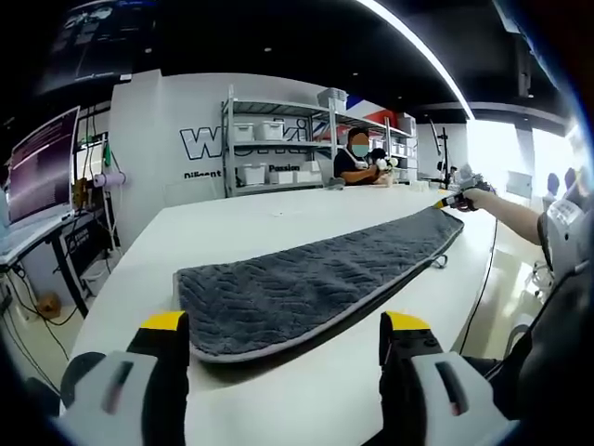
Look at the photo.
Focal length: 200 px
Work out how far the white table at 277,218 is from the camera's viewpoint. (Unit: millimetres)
About 612 mm.

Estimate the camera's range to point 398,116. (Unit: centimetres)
About 420.3 cm.

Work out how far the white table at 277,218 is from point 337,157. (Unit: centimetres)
About 136.8 cm.

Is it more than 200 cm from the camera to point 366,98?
Yes.

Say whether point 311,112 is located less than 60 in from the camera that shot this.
No.

